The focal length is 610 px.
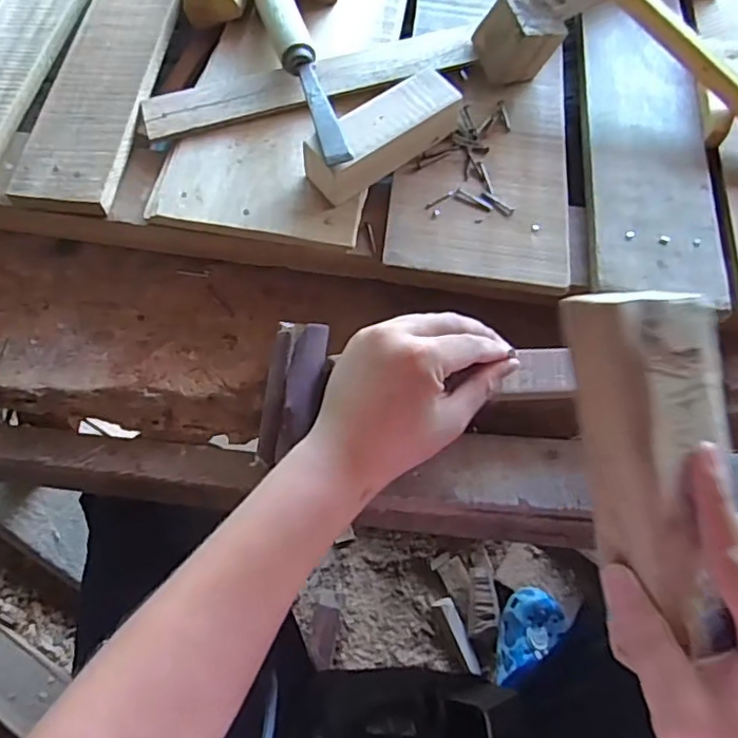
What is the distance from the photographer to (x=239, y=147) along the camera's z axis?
442 mm

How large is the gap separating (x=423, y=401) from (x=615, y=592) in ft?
0.429

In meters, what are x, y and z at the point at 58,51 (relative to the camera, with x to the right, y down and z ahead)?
(-0.254, -0.260, 0.461)

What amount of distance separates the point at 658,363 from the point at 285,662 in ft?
1.439

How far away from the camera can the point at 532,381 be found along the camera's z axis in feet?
1.365

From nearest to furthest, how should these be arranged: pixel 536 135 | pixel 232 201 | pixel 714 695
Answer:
pixel 714 695 < pixel 232 201 < pixel 536 135

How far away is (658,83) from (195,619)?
520 mm

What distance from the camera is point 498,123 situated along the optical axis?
0.469 metres

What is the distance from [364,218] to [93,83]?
0.238 metres

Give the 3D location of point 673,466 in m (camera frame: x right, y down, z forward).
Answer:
(0.138, 0.043, 0.292)

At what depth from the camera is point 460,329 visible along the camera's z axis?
37.9 cm

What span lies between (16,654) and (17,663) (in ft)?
0.046

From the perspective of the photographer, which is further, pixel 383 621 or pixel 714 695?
pixel 383 621

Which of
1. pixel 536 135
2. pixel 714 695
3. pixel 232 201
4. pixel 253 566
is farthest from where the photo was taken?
pixel 536 135

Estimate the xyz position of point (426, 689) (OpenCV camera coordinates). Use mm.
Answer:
(47, 275, 557)

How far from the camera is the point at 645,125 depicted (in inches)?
18.67

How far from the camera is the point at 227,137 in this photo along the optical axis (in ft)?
1.458

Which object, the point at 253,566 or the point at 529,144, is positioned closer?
the point at 253,566

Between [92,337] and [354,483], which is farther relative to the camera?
[92,337]

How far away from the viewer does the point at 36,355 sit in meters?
0.426

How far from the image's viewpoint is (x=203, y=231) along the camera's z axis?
424mm

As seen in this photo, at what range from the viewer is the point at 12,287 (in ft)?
1.447

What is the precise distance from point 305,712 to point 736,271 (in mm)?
480
